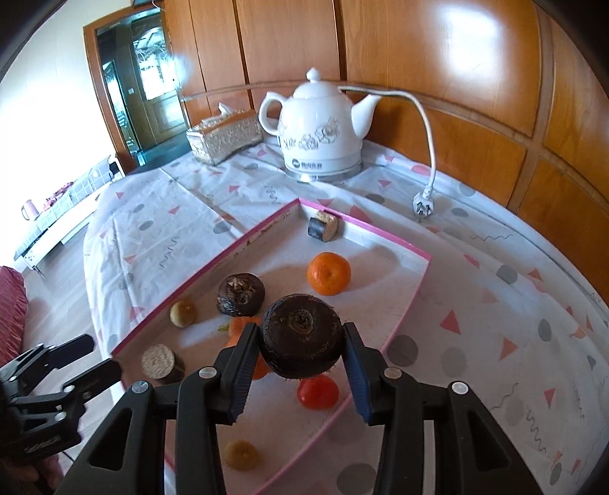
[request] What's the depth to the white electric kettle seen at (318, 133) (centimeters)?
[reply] 31.9 centimeters
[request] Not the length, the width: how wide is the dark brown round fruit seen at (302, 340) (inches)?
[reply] 1.5 inches
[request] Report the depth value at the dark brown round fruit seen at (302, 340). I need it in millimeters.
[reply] 102 millimeters
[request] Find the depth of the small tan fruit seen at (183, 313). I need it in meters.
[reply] 0.205 meters
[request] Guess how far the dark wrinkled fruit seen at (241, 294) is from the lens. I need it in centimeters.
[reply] 21.0 centimeters
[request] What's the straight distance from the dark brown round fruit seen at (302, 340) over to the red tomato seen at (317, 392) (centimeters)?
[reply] 7.3 centimeters
